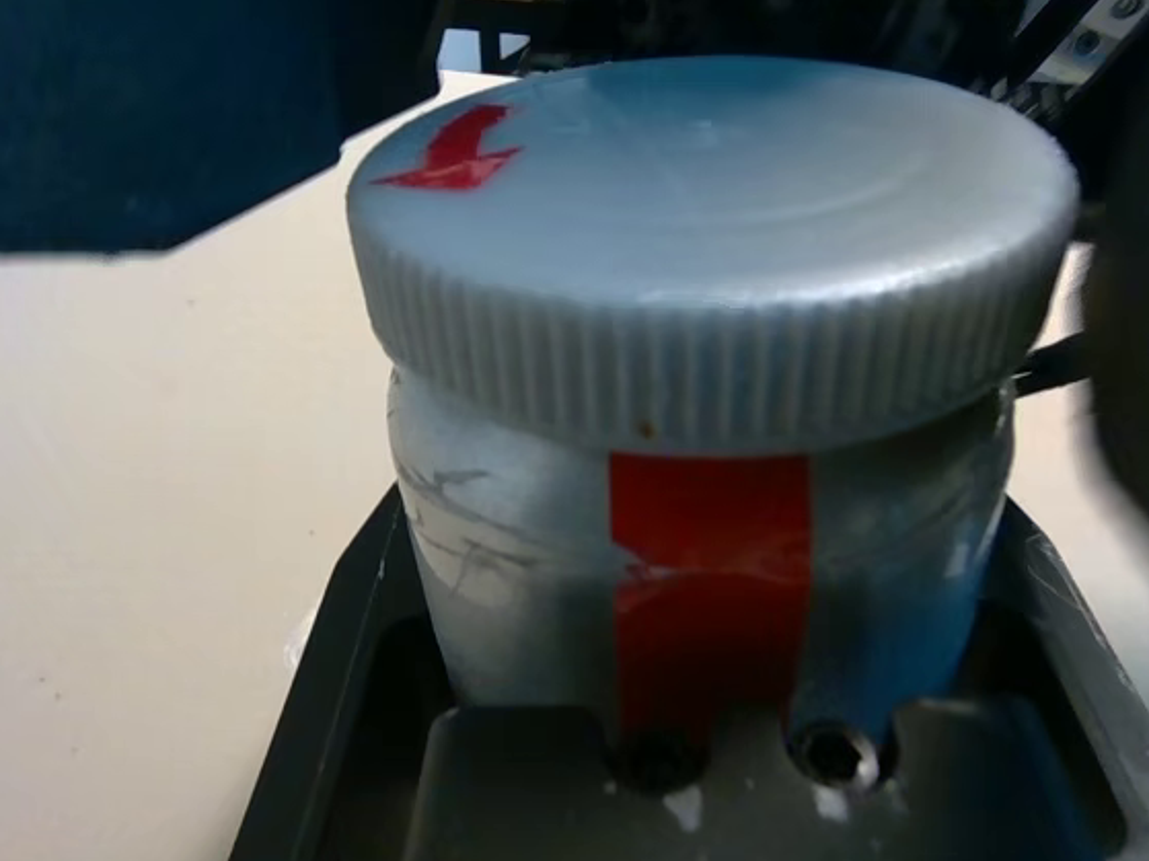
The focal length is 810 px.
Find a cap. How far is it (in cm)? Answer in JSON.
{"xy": [697, 253], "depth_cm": 5.5}
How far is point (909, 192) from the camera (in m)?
0.061
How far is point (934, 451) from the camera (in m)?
0.062
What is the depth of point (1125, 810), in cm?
6.3
